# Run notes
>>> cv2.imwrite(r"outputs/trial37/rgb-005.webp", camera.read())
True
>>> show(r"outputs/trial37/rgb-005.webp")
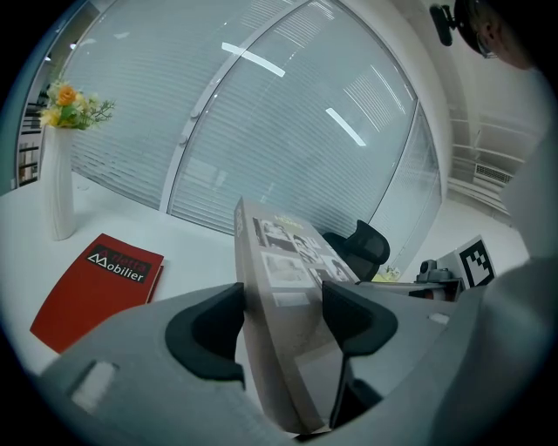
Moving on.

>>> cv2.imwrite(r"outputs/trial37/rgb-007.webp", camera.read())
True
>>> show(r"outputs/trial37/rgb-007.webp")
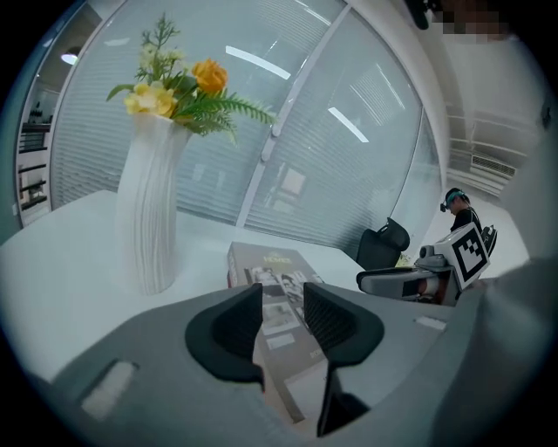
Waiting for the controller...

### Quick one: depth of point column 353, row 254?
Roughly 91.2 centimeters

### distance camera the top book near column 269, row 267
Roughly 22.5 centimeters

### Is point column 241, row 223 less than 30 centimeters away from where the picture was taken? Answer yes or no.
No

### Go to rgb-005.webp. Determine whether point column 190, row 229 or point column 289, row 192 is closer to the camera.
Point column 190, row 229

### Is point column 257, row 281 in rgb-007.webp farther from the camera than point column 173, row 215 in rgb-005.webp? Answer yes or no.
No

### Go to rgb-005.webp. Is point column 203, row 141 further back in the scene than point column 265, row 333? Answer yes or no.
Yes

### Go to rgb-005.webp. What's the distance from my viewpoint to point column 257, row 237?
Roughly 11.4 centimeters

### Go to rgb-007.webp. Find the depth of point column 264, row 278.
Roughly 19.7 centimeters

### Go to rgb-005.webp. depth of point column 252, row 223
Roughly 12.6 centimeters

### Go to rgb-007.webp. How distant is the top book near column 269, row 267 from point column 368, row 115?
Roughly 86.6 centimeters

